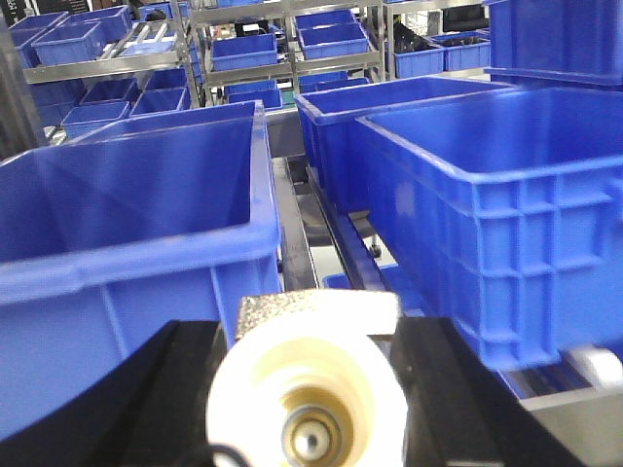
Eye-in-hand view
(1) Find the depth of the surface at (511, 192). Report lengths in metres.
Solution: 0.334
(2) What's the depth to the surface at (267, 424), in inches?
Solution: 3.8
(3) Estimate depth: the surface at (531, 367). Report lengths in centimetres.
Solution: 38.3
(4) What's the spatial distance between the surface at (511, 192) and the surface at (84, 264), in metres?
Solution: 0.275
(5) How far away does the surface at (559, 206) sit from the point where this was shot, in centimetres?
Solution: 33.4
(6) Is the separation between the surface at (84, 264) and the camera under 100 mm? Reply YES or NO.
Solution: NO
